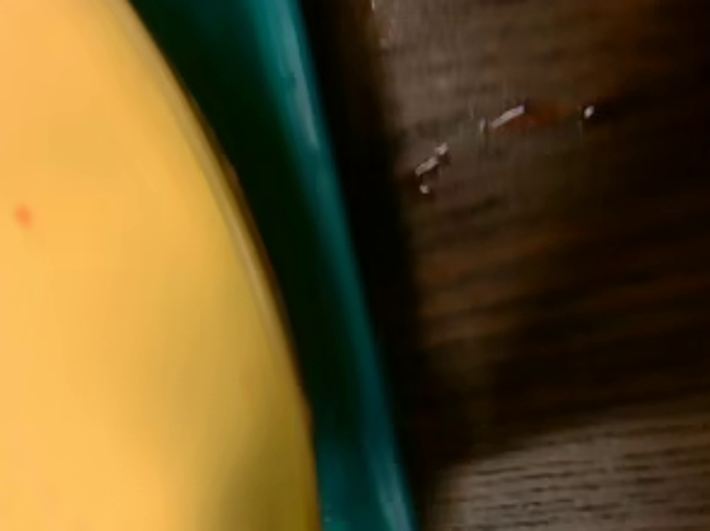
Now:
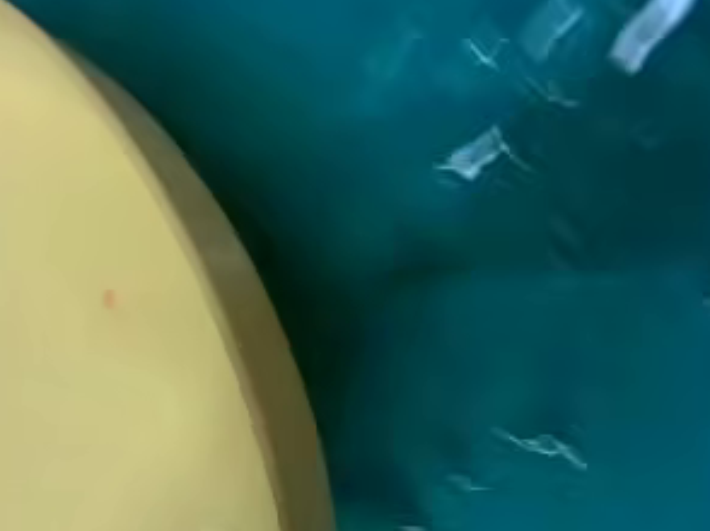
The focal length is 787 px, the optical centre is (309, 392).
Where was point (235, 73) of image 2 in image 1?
out of view
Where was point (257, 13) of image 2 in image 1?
out of view
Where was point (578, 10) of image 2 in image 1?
out of view
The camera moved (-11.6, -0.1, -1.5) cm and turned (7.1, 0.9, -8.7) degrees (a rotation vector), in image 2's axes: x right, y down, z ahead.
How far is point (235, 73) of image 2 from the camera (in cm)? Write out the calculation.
Same point in image 1: out of view, so can't triangulate
Depth by eye ≈ 14.8 cm
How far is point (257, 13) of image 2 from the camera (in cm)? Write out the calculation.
Same point in image 1: out of view, so can't triangulate
Depth by eye ≈ 14.4 cm
